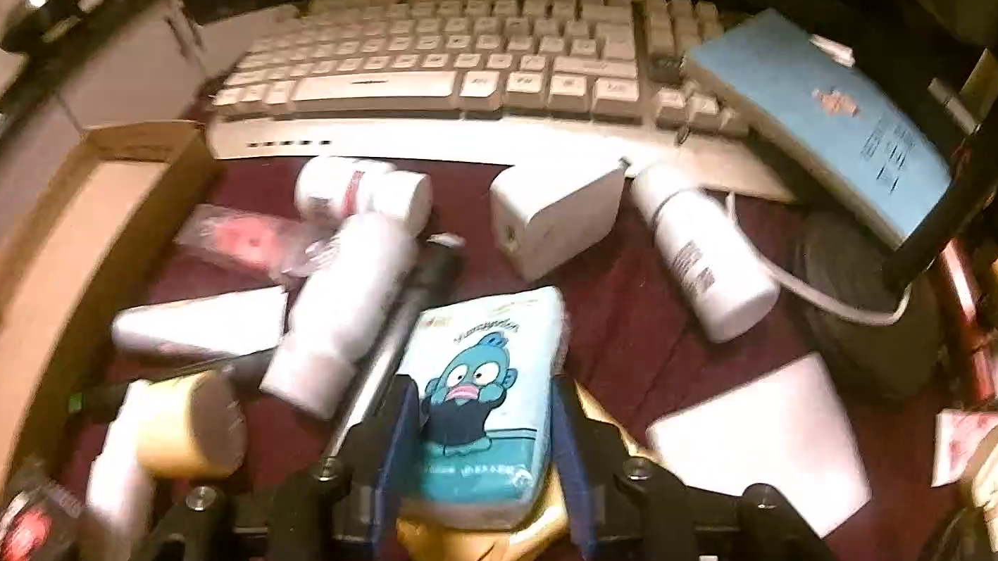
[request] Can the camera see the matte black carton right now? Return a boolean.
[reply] False
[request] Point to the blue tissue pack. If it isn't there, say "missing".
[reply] column 487, row 396
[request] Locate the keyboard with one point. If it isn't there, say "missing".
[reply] column 458, row 72
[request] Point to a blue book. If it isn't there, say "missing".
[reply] column 825, row 114
